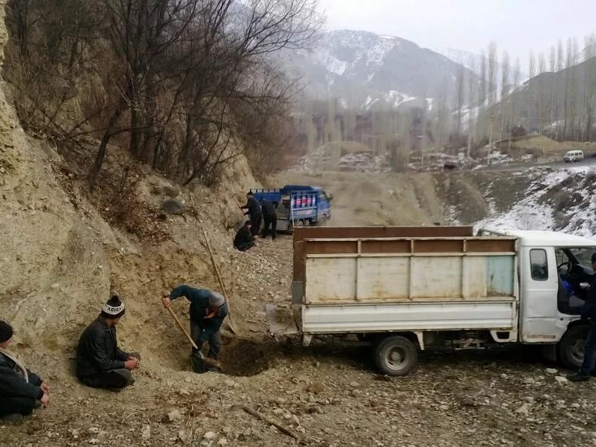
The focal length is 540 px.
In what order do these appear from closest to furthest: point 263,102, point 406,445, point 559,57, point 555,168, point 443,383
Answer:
point 406,445, point 443,383, point 263,102, point 555,168, point 559,57

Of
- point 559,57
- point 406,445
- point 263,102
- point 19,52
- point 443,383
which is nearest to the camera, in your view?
point 406,445

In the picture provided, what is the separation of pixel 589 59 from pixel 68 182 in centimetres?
6598

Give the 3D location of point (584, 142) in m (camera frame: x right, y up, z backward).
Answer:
(30.69, 8.70, -58.50)

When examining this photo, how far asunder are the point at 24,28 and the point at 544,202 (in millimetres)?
31275

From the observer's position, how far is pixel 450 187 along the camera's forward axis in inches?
1749

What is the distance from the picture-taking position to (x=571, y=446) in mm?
5949

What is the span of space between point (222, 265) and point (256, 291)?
1206 mm

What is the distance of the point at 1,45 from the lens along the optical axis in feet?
21.2

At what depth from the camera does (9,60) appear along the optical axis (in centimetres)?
1020

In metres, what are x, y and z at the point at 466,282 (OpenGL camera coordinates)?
(2.46, -0.86, -7.92)

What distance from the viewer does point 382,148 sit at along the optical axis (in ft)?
216

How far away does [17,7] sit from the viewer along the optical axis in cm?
1154

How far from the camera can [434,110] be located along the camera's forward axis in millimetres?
71862

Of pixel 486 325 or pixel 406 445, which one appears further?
pixel 486 325

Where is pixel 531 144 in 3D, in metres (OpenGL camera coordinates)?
(24.28, 8.21, -56.64)

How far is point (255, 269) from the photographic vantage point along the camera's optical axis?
1416 centimetres

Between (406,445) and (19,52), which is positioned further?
(19,52)

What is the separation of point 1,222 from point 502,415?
6.46 m

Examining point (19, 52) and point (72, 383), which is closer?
point (72, 383)

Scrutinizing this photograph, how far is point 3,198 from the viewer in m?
6.24

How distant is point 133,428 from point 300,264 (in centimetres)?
361

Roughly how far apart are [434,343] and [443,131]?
6421cm
